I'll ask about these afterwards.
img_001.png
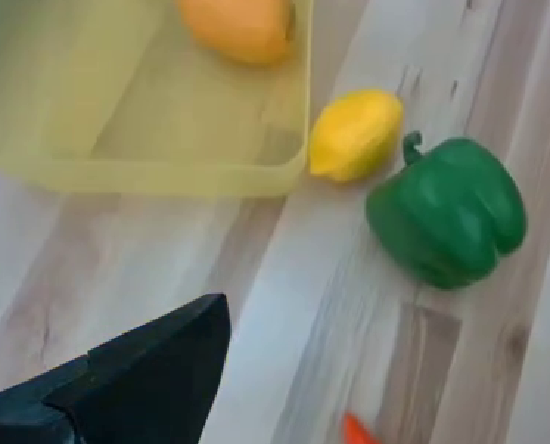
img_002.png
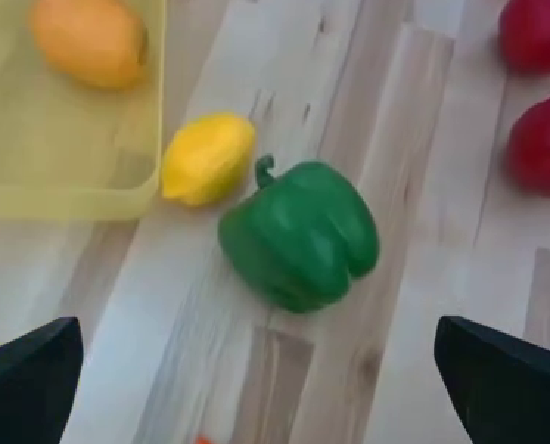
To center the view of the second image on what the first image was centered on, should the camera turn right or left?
left
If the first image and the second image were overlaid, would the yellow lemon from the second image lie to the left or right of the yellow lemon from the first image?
left
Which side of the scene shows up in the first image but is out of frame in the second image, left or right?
left
